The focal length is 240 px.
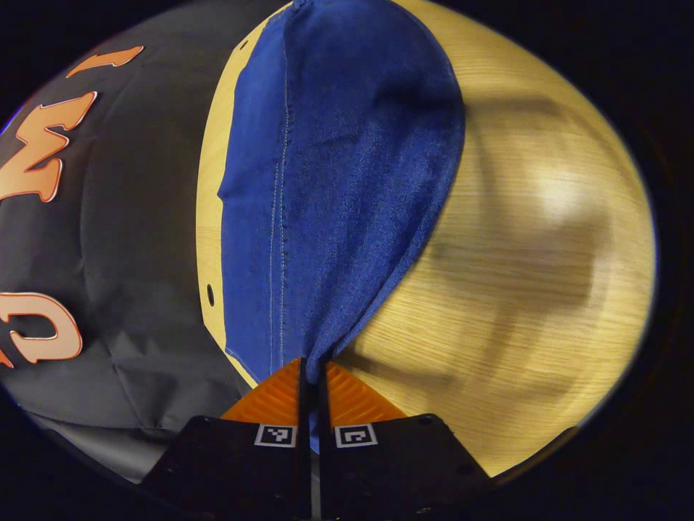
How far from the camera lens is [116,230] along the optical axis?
14.11 inches

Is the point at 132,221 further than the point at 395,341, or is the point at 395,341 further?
the point at 132,221

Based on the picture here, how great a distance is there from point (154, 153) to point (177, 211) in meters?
0.212

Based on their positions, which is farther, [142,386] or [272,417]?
[142,386]

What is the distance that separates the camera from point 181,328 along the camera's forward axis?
542mm

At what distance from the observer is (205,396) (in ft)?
1.782

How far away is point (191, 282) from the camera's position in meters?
0.557

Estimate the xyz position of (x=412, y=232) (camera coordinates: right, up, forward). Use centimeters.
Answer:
(3.5, 1.6, 11.8)

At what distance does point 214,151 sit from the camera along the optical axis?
402mm

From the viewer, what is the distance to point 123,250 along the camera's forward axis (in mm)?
384

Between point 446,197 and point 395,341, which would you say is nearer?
point 446,197

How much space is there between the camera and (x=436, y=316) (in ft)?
0.387

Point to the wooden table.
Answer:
(517, 305)

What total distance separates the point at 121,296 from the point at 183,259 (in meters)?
0.229

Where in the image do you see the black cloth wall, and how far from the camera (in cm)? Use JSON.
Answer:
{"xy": [135, 218], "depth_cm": 39.8}

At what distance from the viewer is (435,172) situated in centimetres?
10.3

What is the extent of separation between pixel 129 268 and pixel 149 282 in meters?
0.074

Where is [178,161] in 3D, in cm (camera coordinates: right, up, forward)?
(-44.3, 31.9, 45.4)

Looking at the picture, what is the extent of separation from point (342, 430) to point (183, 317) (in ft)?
2.277
